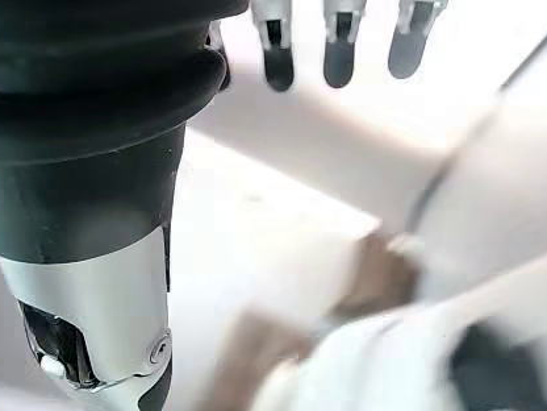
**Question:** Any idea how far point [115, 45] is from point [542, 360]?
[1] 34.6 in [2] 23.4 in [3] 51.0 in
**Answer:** [2]

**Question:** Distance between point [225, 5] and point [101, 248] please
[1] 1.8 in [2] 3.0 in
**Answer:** [1]

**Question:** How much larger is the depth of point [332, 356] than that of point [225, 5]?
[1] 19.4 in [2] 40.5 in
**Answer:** [2]

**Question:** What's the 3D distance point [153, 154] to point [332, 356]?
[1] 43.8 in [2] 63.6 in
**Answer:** [1]

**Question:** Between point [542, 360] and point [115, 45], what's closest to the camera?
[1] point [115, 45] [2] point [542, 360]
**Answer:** [1]

